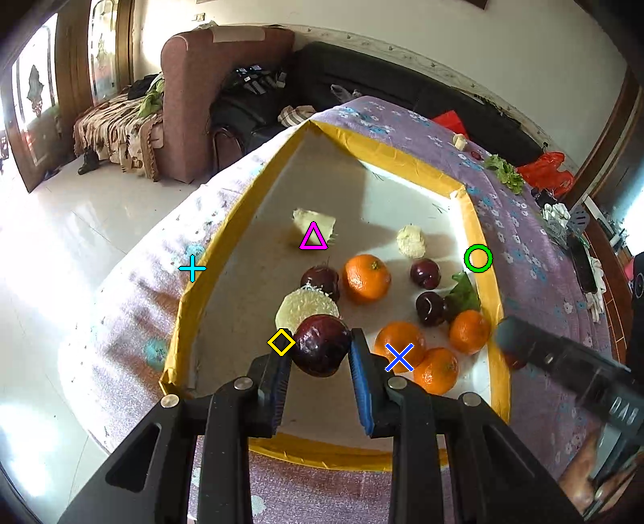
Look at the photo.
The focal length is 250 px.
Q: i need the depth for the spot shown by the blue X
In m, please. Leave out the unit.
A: 0.147
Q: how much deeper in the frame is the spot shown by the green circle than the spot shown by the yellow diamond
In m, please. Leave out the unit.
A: 0.122
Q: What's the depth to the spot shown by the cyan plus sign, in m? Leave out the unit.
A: 0.169
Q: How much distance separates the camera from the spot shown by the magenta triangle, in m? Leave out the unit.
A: 0.189
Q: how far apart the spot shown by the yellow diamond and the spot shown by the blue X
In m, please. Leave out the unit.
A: 0.085
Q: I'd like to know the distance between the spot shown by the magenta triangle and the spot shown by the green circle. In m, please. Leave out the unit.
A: 0.177
